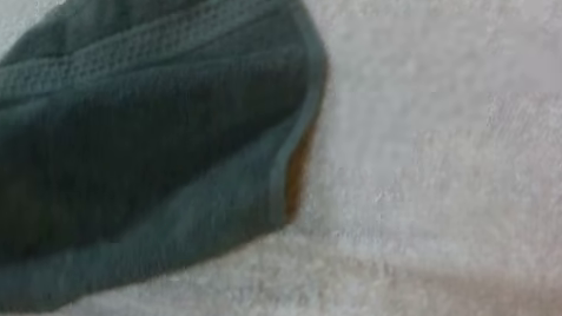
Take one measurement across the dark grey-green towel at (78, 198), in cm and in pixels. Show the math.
Actual size ~ 16.2 cm
Opposite edges: (18, 39), (111, 286)
Size in the image = sqrt((111 - 18)**2 + (286 - 39)**2) = 264 px
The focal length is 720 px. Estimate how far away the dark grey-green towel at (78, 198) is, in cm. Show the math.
Distance = focal length * actual size / size in the image = 720 * 16.2 / 264 = 44.2 cm
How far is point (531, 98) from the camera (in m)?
0.36
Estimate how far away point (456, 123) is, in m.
0.37
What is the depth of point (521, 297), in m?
0.35
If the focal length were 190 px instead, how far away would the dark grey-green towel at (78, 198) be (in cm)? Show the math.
Distance = focal length * actual size / size in the image = 190 * 16.2 / 264 = 11.7 cm
